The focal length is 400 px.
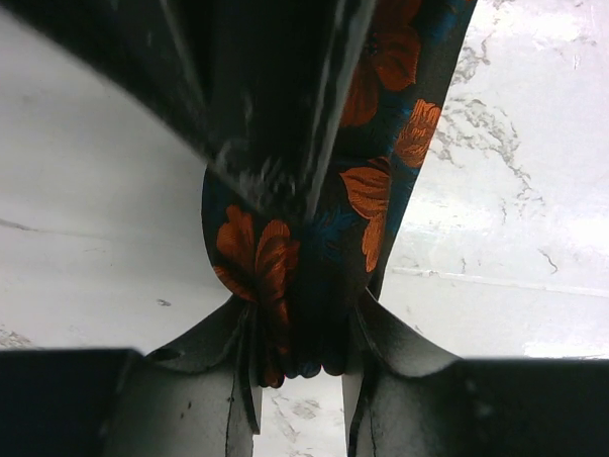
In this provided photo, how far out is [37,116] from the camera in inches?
5.58

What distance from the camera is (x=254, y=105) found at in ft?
0.224

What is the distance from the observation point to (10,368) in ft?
0.114

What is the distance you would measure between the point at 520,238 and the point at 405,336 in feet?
0.328

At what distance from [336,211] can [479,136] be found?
0.076m

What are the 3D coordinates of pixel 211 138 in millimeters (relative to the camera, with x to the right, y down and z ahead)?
(-17, -17, 74)

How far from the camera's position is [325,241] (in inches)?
3.89

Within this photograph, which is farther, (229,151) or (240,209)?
(240,209)

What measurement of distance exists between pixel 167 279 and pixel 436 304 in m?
0.115

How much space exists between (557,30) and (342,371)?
0.131 metres

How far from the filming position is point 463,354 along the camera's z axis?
18.0 centimetres

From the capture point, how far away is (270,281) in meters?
0.102

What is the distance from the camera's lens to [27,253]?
162 mm

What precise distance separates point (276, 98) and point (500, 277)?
0.452 ft

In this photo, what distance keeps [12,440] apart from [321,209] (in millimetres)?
77

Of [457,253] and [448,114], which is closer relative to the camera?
[448,114]

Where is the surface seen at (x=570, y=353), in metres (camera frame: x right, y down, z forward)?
(0.122, 0.057, 0.179)

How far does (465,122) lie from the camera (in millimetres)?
141

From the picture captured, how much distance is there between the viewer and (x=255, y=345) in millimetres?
88

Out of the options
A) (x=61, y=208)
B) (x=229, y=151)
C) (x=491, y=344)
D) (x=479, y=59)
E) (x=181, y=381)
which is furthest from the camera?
(x=491, y=344)

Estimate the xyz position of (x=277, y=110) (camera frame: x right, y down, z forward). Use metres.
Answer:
(-0.005, -0.020, 0.069)

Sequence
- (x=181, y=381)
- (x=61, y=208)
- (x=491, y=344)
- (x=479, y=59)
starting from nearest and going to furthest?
(x=181, y=381) < (x=479, y=59) < (x=61, y=208) < (x=491, y=344)
